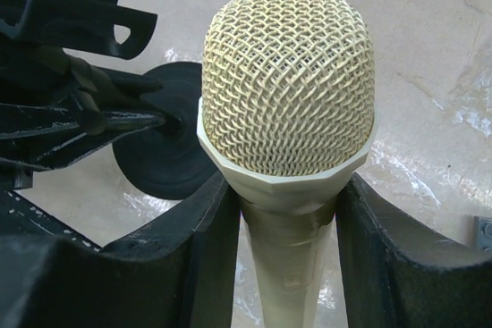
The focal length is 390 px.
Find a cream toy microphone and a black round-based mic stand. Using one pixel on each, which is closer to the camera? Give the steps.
Cream toy microphone: at (286, 105), depth ~ 8.5 cm
Black round-based mic stand: at (165, 164), depth ~ 31.8 cm
Comparison: 8.5 < 31.8
Closer: cream toy microphone
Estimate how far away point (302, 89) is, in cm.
8.4
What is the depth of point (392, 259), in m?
0.065
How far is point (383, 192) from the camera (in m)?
0.297
